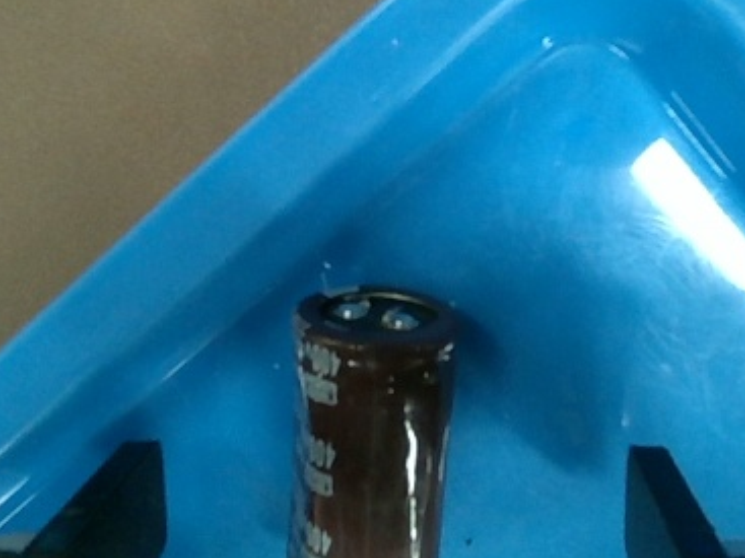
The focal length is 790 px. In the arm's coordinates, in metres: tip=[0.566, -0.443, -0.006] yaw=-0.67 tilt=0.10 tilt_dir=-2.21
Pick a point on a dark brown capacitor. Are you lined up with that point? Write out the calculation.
Dark brown capacitor: pixel (370, 477)
Spot straight below the gripper: (395, 488)
Error right in the image ≈ -0.003 m
Error up in the image ≈ 0.021 m
Image right, in the arm's axes = (cos(yaw), sin(yaw)) = (cos(-0.67), sin(-0.67)) = (0.784, -0.621)
Image up, in the arm's axes = (-sin(yaw), cos(yaw)) = (0.621, 0.784)
Move = error right · image right + error up · image up = -0.003 · (0.784, -0.621) + 0.021 · (0.621, 0.784) = (0.011, 0.018) m
Target = tip + move = (0.566, -0.443) + (0.011, 0.018) = (0.577, -0.425) m
Length of the move = √(0.011² + 0.018²) = 0.021 m
Lined up (within 0.02 m)? 0.021 ≥ 0.02, so no
